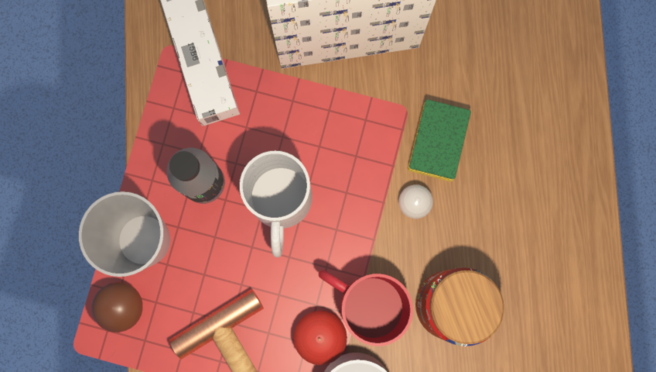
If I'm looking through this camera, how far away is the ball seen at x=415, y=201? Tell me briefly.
Roughly 916 mm from the viewpoint.
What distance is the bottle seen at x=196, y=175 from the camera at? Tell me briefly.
About 838 mm from the camera.
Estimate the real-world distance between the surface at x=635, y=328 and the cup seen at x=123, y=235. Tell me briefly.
Straight line: 1291 mm.
